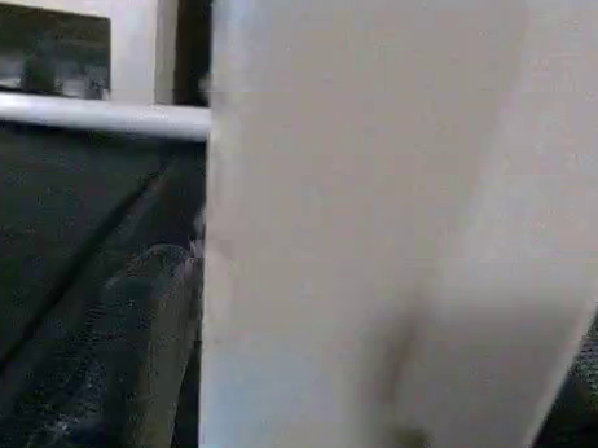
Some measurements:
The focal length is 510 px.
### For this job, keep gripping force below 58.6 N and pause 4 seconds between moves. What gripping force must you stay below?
58.6 N

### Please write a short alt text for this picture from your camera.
Blurry close-up of a pale surface beside a dark area.

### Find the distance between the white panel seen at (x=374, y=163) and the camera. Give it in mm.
Approx. 56 mm.

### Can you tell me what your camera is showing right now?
A blurry, pale, flat-looking surface fills most of the view, with a dark area and a white horizontal bar to its left.

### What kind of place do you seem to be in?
The view is too close and blurred to tell what kind of place it is.

